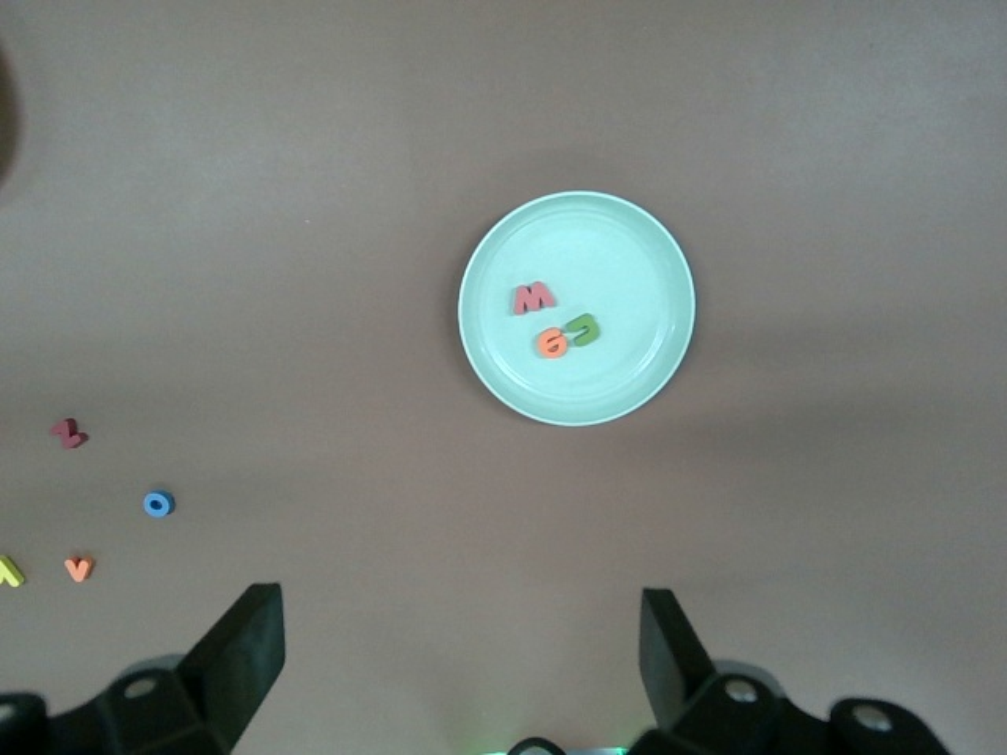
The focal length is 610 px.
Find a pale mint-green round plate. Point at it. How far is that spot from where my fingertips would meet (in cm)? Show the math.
Where the fingertips would meet: pixel (467, 601), depth ≈ 16.4 cm
Pale mint-green round plate: pixel (606, 263), depth ≈ 52.0 cm
Forward = object depth − fingertip depth = 52.0 − 16.4 = 35.6 cm
Right of the fingertips ≈ 9.5 cm
Down from the fingertips ≈ -15.9 cm
Distance = √(forward² + right² + down²) = √(35.6² + 9.5² + (-15.9)²) = 40.1 cm
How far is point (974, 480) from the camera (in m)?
0.56
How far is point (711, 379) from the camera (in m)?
0.55
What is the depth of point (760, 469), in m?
0.57
